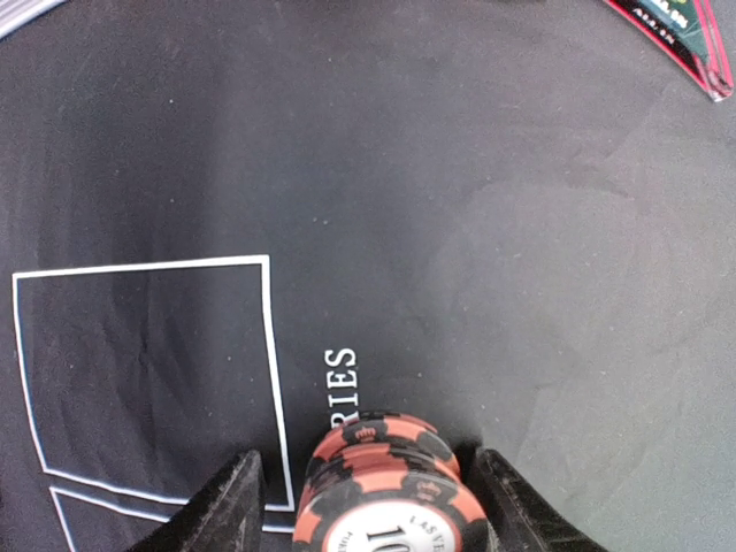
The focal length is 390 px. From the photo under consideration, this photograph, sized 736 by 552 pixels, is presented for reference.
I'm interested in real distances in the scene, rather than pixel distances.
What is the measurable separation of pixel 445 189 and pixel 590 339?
0.06 metres

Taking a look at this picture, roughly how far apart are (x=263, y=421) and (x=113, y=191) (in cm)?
7.6

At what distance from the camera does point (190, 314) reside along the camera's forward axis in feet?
0.31

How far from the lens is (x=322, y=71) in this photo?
0.09 m

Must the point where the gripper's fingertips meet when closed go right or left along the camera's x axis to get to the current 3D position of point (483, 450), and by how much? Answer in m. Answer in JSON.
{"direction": "right", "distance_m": 0.030}

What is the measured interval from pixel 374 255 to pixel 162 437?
7.8 cm

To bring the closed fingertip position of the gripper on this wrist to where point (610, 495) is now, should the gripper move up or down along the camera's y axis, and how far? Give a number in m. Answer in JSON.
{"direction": "down", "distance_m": 0.018}

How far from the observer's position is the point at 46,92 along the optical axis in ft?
0.31

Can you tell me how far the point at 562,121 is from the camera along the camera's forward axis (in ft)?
0.30

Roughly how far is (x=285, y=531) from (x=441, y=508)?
0.06 m

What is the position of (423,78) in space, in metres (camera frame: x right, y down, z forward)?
(0.015, -0.050, 0.093)

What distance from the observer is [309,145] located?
93 millimetres

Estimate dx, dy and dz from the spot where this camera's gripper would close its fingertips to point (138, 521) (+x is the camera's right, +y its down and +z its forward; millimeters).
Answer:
(-73, 29, 1)

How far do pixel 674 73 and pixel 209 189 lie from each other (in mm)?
150

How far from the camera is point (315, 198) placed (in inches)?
3.66

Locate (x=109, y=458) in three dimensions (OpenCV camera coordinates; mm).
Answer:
(-79, 58, 94)

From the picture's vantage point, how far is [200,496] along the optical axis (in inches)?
2.65

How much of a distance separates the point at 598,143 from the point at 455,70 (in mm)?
44

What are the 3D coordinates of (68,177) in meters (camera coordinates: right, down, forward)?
(-0.091, -0.029, 0.094)

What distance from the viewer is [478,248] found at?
9.3cm

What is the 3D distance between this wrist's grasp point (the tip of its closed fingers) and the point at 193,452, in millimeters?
48

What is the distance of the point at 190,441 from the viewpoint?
9.4 cm
